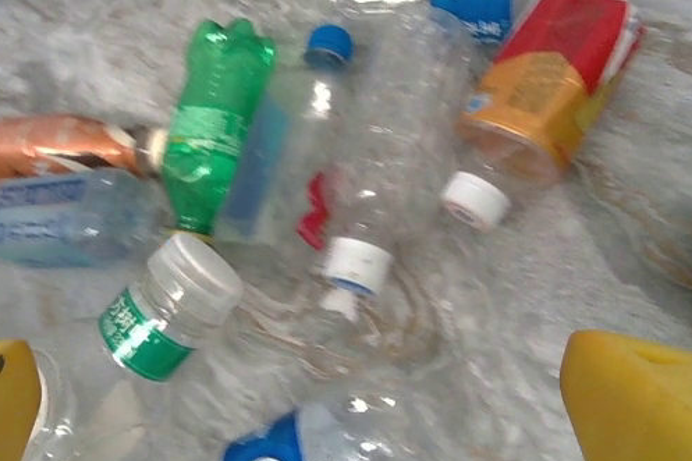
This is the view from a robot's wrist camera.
Prompt: Is the blue-labelled bottle @ x=95, y=217's center x pixel coordinate greater than the white cap @ x=469, y=198's?
Response: no

Prompt: If the gripper pushed the blue-labelled bottle @ x=95, y=217 sideways away from itself, which way would the blue-labelled bottle @ x=95, y=217 slide, right or left, from the camera's view?
Response: left

Prompt: Which side of the frame, left or right, is free of the white cap @ x=469, y=198?
Response: left

Prompt: In pixel coordinates with the origin at the top-left and y increasing downward, which has the smaller y value: the green bottle @ x=229, y=59 or the blue-labelled bottle @ x=95, y=217?
Response: the green bottle

Prompt: Which side of the photo, bottom or top, should a crop start from so that the green bottle @ x=229, y=59 disappears before the blue-labelled bottle @ x=95, y=217?
Response: top

